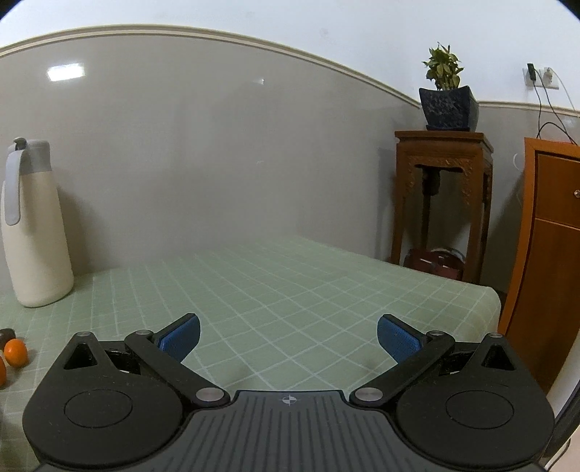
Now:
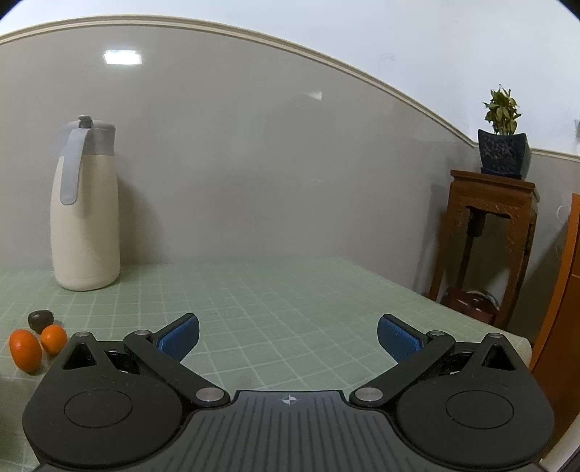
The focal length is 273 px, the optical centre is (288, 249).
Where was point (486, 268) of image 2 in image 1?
[448, 225]
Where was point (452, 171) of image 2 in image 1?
[396, 133]
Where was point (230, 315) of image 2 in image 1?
[176, 305]
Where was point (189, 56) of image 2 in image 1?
[115, 60]
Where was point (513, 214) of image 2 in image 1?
[466, 166]
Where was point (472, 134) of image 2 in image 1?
[416, 96]
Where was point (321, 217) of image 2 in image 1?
[265, 196]
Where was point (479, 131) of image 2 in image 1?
[420, 89]
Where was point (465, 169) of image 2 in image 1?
[410, 128]
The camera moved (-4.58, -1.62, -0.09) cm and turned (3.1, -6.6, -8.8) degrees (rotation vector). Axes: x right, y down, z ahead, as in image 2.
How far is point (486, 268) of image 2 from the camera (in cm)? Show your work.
Same point in image 1: (448, 225)
Lens distortion: too large to triangulate
Depth ≈ 98.7 cm
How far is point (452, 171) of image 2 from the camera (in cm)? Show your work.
Same point in image 1: (396, 133)
Lens distortion: too large to triangulate
Depth ≈ 75.7 cm
